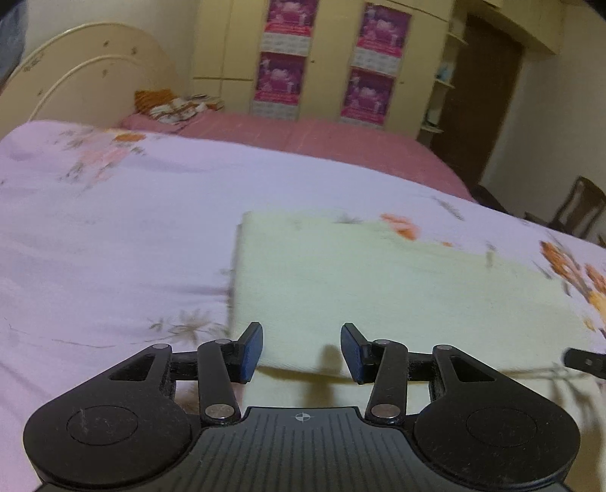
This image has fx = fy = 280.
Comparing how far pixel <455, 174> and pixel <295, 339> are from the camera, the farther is pixel <455, 174>.
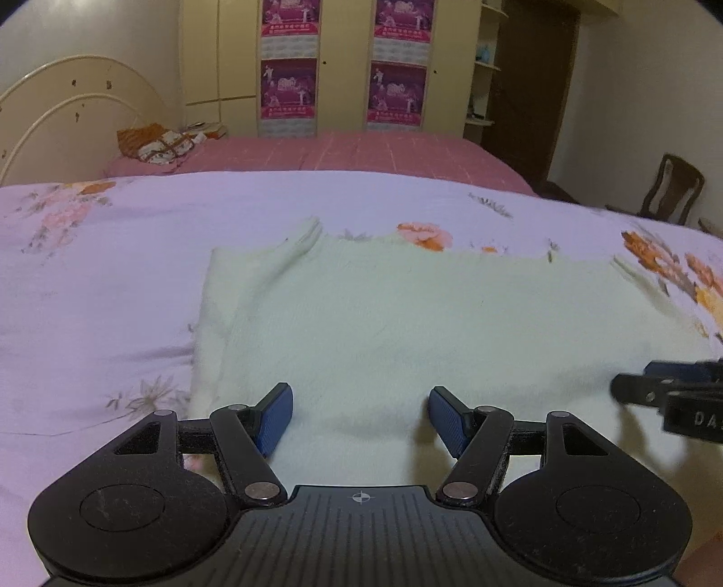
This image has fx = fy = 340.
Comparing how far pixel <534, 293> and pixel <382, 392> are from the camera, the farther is pixel <534, 293>.
